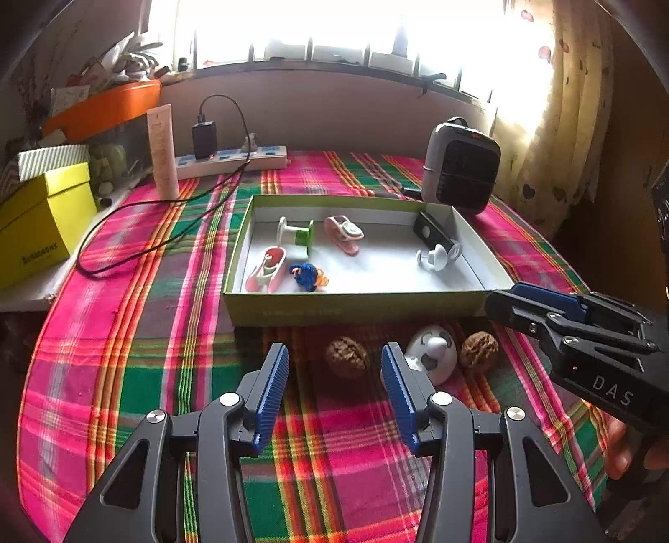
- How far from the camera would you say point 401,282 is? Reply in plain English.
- The camera is separated from point 401,282 by 9.1 in.
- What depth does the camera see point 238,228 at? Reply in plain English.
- The z-distance from the camera to point 238,228 is 10.5 in.
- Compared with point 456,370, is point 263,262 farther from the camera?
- yes
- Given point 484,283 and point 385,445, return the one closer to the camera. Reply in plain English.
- Of point 484,283 and point 385,445, the one in front from the camera's view is point 385,445.
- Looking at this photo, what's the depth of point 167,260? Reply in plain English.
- The distance from the camera to point 167,260 comes out to 8.8 in.
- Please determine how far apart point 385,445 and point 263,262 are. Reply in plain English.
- distance from point 385,445 to point 263,262 is roughly 6.4 in
